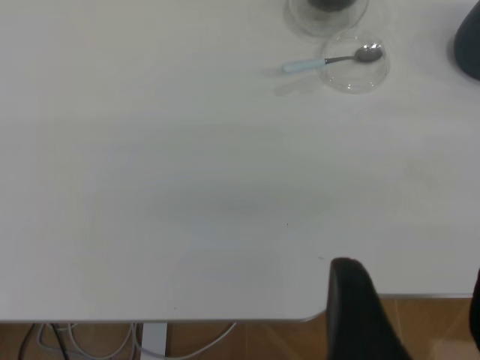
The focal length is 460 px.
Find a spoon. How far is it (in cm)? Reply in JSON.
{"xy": [370, 52], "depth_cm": 58.8}
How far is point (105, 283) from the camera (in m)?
0.475
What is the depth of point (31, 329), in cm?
138.4
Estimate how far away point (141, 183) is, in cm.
52.0
